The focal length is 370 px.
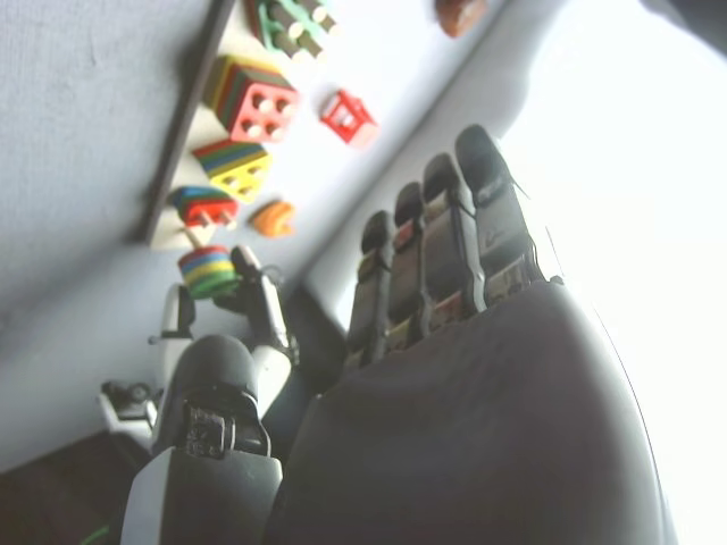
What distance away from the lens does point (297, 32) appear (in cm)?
19.3

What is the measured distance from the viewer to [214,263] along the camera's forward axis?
0.290 metres

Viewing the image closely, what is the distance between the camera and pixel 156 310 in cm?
40.5

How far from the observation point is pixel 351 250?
0.626m

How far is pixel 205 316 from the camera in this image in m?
0.533

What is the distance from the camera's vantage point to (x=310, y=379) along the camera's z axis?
74.0 cm

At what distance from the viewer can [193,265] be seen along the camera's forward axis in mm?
288

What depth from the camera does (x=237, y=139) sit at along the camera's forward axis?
22.9cm
